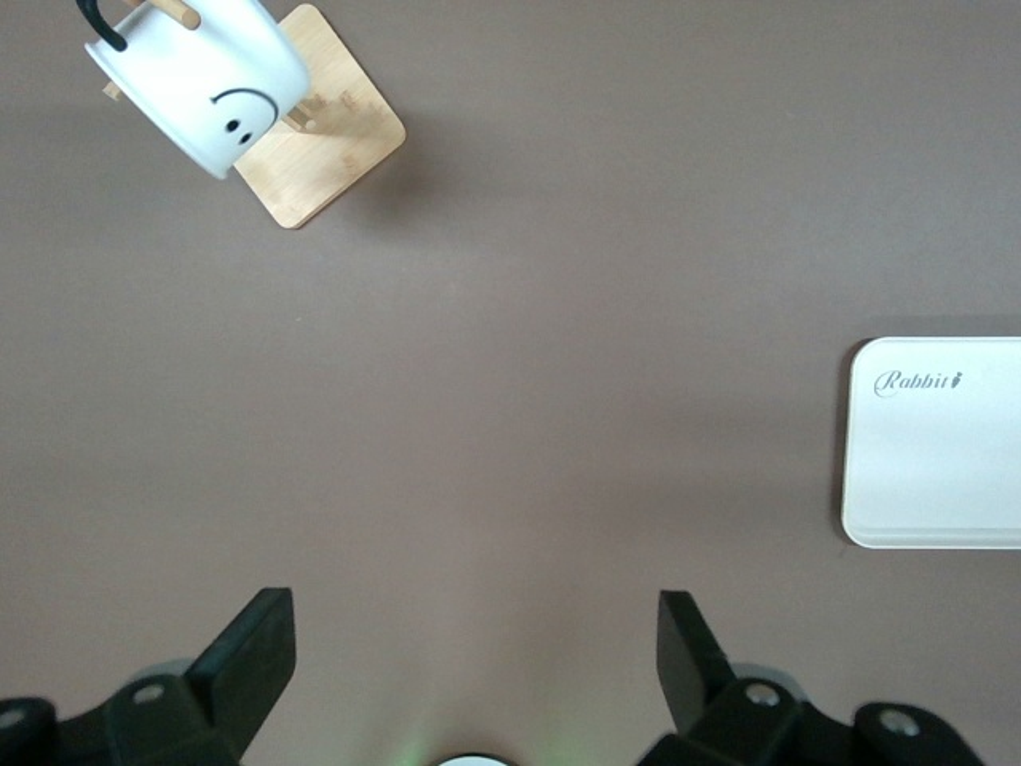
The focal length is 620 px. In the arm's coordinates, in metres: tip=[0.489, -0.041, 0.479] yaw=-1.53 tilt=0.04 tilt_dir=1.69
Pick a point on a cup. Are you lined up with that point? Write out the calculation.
Cup: at (200, 80)
Spot straight below the gripper: (524, 407)
Gap right in the picture ≈ -0.165 m
Gap up in the picture ≈ 0.217 m
Picture right, in the arm's axes = (cos(yaw), sin(yaw)) = (cos(-1.53), sin(-1.53)) = (0.041, -0.999)
Picture up, in the arm's axes = (-sin(yaw), cos(yaw)) = (0.999, 0.041)
Move = gap right * picture right + gap up * picture up = -0.165 * (0.041, -0.999) + 0.217 * (0.999, 0.041) = (0.210, 0.174) m
New position = tip + move = (0.489, -0.041) + (0.210, 0.174) = (0.699, 0.133) m
Length of the move = sqrt(0.210^2 + 0.174^2) = 0.273 m
Lined up (within 0.02 m)? 0.273 >= 0.02, so no
